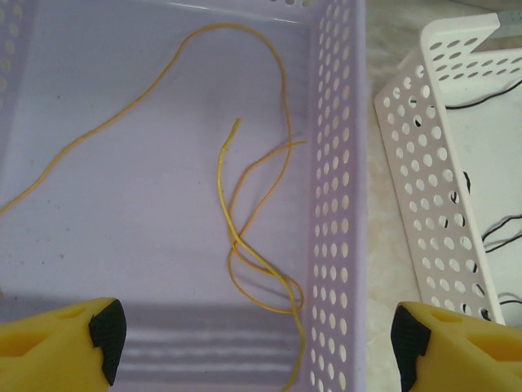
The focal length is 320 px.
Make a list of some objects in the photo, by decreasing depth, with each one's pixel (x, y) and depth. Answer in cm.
purple plastic basket: [133, 215]; 24.2 cm
white plastic basket: [455, 174]; 19.8 cm

